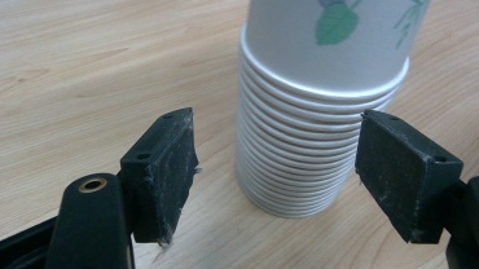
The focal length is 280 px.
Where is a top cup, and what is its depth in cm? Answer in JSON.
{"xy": [335, 17], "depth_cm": 8.2}
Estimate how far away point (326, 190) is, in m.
0.153
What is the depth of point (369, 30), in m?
0.083
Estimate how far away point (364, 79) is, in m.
0.096
